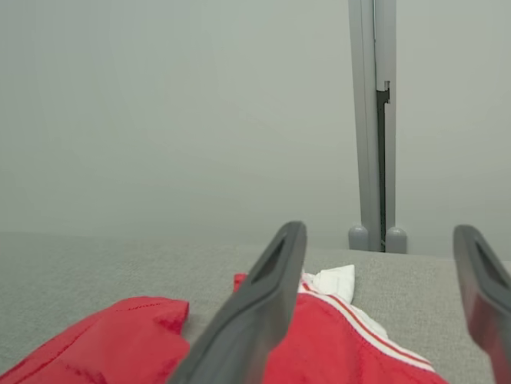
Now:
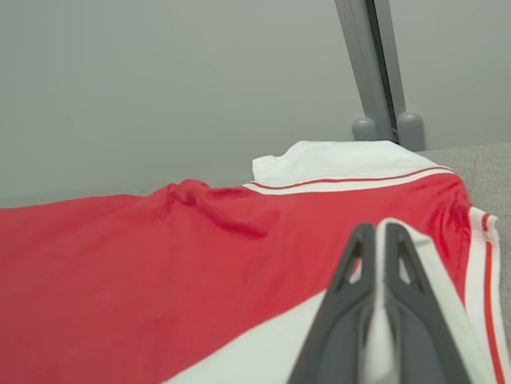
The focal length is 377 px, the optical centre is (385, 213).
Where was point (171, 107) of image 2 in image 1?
[205, 190]
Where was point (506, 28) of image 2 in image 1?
[479, 180]
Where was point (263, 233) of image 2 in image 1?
hidden
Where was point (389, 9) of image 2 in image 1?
[396, 152]
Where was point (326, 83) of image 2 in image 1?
[337, 195]
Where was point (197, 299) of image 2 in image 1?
hidden
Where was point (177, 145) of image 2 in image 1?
[197, 221]
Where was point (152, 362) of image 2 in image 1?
hidden
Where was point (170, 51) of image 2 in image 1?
[221, 149]
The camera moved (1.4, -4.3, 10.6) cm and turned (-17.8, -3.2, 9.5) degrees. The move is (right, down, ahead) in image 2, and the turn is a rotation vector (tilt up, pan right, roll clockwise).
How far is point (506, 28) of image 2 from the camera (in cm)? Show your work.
In image 1: (479, 180)
Lens distortion: small
Without the rotation = (479, 180) rotated by (17.8, 3.2, -9.5) degrees = (493, 34)
Parallax in x = 493 - 506 = -13 px
Pixels from centre = 493 - 385 = 108 px
Depth = (focal length × move right - pixels from centre × move ahead) / parallax = (377 × 1.4 - 108 × 10.6) / (-13) = (527.8 - 1144.8) / (-13) = -617 / (-13) = 47.5 cm
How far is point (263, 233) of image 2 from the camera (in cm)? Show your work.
In image 1: hidden, so can't triangulate
Depth ≈ 24.0 cm
